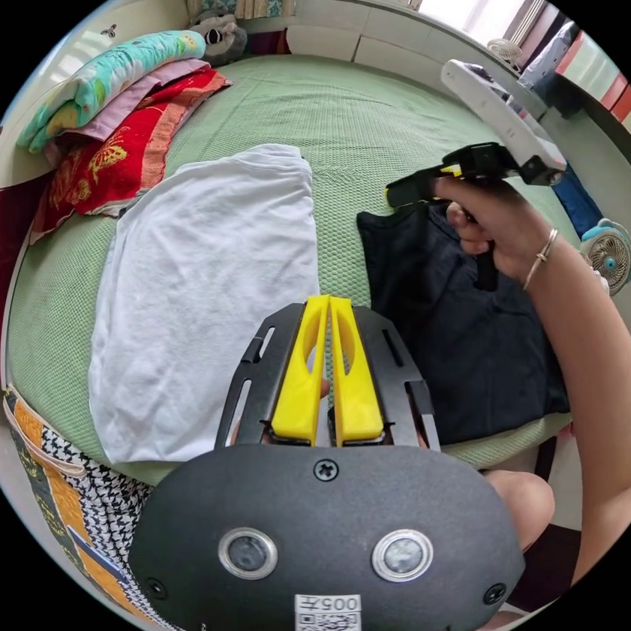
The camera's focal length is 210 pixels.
In terms of depth, which comes first from the camera: point [214, 143] or point [317, 223]? Format: JSON -> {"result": "point [317, 223]"}
How far off is point [238, 154] from point [442, 318], in m? Format: JSON -> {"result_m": 0.373}
is point [344, 175] behind point [175, 459] depth-wise
Format: JSON -> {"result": true}
For this photo, is point [442, 318] or point [208, 292] closer to the camera? Format: JSON -> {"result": "point [208, 292]"}
